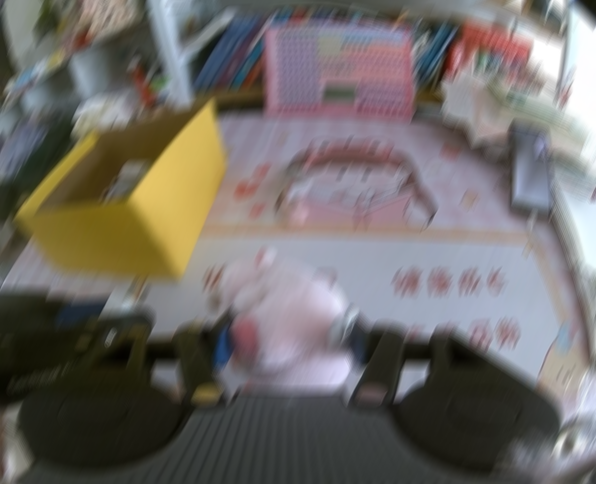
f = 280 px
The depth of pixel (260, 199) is 368 millimetres.
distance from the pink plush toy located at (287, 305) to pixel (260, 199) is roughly 269 millimetres
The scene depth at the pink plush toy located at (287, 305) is 118 millimetres.
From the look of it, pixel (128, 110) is 556 millimetres from the camera.
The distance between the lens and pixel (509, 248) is 272 millimetres.
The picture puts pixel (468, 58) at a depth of 463 millimetres.
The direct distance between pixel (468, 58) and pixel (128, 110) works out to 871 millimetres.
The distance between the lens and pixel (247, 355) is 106 millimetres.
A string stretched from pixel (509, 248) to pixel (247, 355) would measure 343 millimetres.
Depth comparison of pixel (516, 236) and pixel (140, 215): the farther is pixel (516, 236).
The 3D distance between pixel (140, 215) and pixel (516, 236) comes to 442 millimetres.
